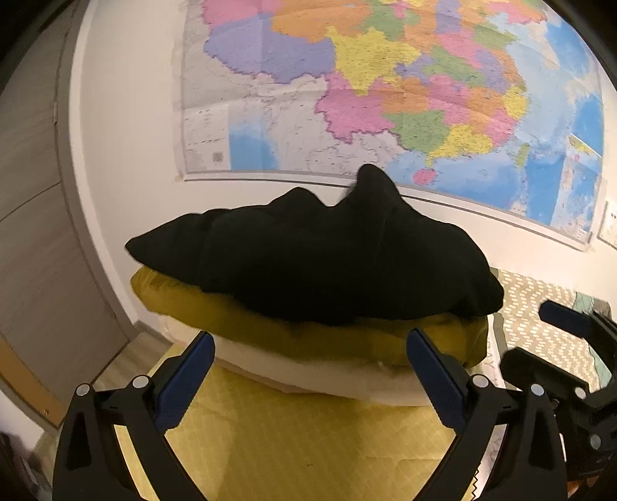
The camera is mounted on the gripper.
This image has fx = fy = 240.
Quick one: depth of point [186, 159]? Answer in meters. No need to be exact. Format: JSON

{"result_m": 0.45}

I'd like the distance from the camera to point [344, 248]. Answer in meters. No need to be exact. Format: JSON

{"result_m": 0.19}

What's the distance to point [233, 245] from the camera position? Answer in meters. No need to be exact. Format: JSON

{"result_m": 0.21}

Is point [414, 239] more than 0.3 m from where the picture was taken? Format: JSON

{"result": false}

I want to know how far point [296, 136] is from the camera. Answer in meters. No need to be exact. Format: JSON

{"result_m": 0.36}

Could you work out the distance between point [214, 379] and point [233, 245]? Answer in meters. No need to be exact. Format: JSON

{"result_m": 0.16}

